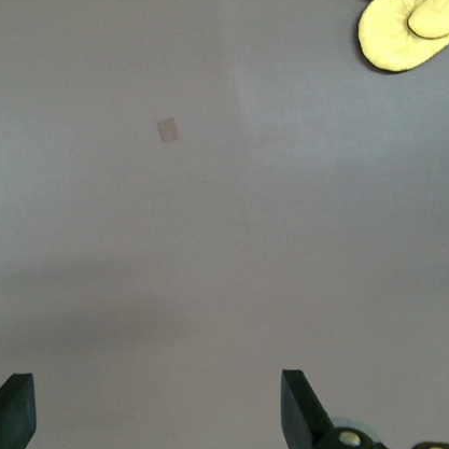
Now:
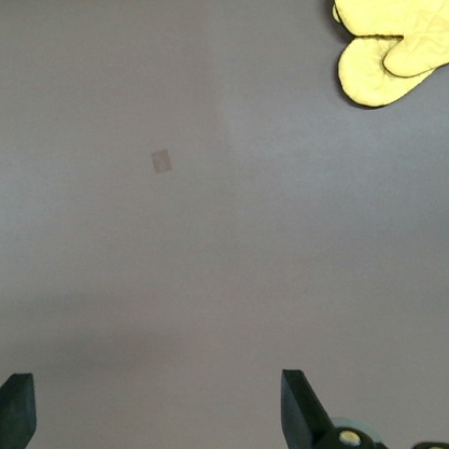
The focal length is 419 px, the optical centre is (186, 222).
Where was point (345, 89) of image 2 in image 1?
[364, 52]
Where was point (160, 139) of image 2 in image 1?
[167, 106]
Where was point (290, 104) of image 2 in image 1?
[305, 69]
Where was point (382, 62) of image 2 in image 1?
[407, 22]
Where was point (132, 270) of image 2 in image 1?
[137, 245]
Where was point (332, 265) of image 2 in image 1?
[345, 240]
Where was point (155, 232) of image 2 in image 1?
[161, 204]
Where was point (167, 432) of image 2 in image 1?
[173, 408]
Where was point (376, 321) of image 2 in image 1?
[390, 299]
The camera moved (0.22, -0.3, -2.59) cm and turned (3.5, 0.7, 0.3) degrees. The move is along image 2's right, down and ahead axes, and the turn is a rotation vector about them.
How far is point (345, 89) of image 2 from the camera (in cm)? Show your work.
Match in image 1: (364, 52)
Lens distortion: small
With the camera's turn undone = (364, 52) rotated by (-3.5, -0.7, -0.3) degrees = (353, 81)
Disparity in x = 353 - 345 = 8 px, too small to triangulate
Depth by eye ~ 56.1 cm
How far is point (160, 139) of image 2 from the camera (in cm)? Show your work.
Match in image 1: (167, 106)
Lens distortion: small
With the camera's turn undone = (167, 106) rotated by (-3.5, -0.7, -0.3) degrees = (162, 133)
Disparity in y = 133 - 139 = -6 px, too small to triangulate
Depth by eye ~ 58.3 cm
